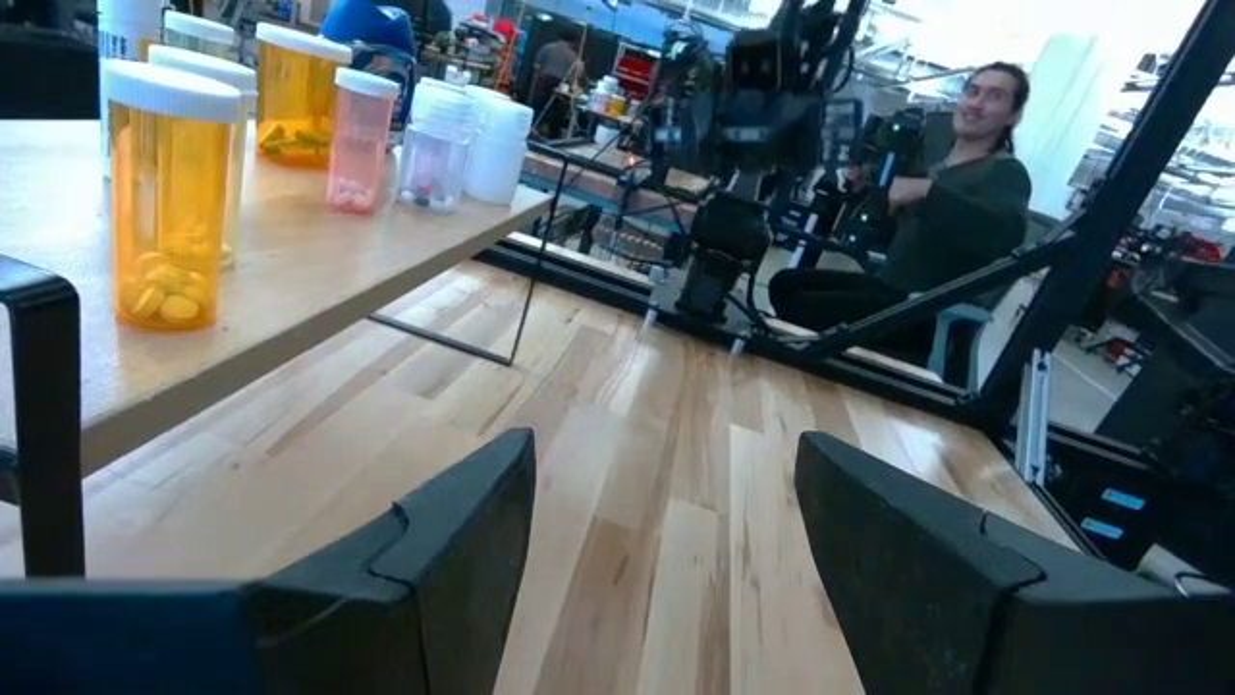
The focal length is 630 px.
length estimate for the pale yellow bottle at (174,109): 0.06 meters
measured depth of the pale yellow bottle at (174,109): 0.14 meters
